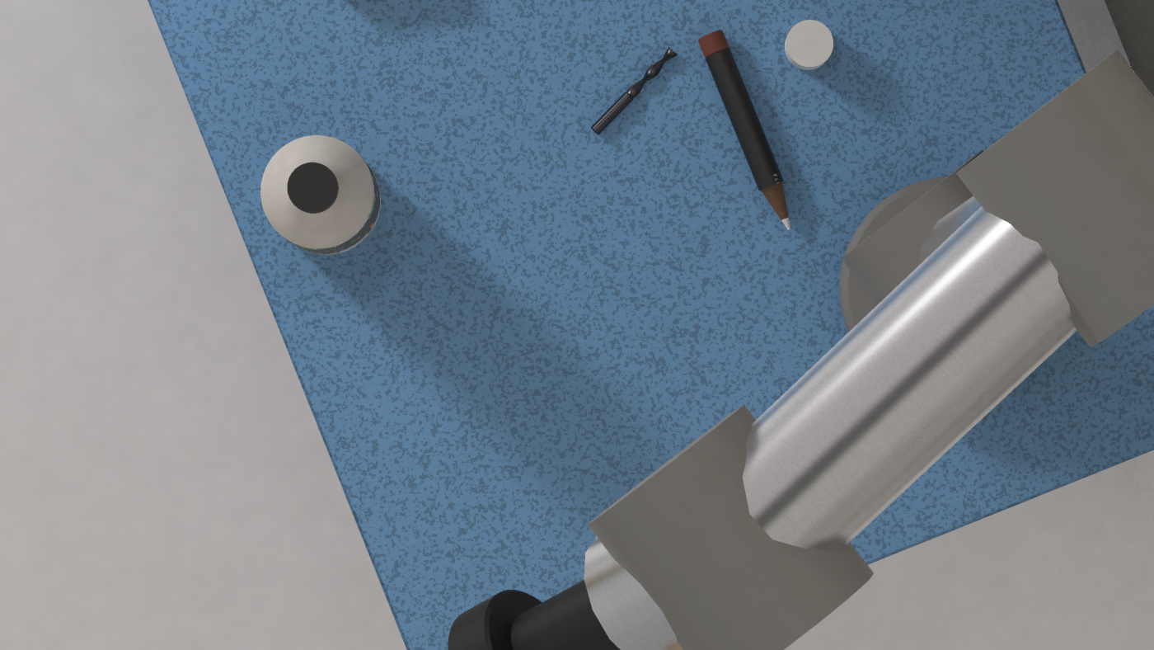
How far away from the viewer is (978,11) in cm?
311.7

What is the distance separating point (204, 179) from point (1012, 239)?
60.27 inches

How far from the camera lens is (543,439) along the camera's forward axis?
3.112m

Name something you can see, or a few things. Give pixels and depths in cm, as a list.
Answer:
- bottle [321, 195]: 295.0 cm
- cylinder [809, 44]: 309.1 cm

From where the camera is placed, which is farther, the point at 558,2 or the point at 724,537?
the point at 558,2

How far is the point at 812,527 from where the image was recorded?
8.567 ft

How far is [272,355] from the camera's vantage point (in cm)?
399.0

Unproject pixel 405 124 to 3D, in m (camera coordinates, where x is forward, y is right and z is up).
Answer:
(3.116, -0.107, 0.126)

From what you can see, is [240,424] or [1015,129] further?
[240,424]

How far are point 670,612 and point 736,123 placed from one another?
54.6cm

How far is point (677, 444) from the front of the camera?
3.112 m

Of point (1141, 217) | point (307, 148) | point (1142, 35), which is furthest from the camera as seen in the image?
point (1142, 35)

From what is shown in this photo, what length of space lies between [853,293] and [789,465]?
48.7 centimetres

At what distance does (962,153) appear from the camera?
3.115 m

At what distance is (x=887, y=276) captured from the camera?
2904 millimetres

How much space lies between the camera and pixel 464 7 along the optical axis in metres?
3.118

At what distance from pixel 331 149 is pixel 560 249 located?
7.66 inches

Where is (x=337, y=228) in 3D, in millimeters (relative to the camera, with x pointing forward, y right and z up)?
(2988, -144, 58)
